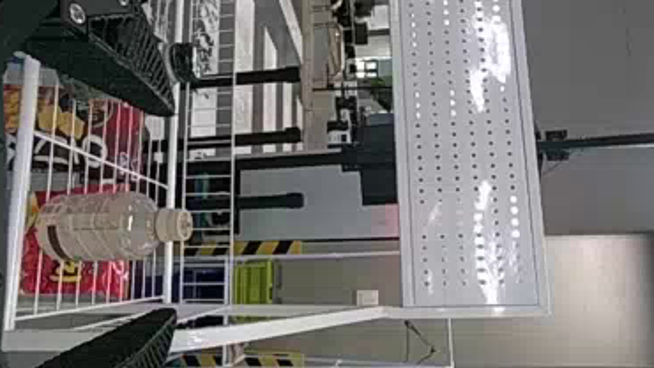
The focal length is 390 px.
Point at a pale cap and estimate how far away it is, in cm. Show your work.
Location: (174, 227)
Edges: (156, 225), (191, 225)
Size in the image = 191 - 156 = 35 px
True size: about 3.1 cm
Distance from the camera = focal length * true size / size in the image = 390 * 3.1 / 35 = 34.5 cm
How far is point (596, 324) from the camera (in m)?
1.935
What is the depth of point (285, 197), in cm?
177.1
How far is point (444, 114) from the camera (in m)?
0.549
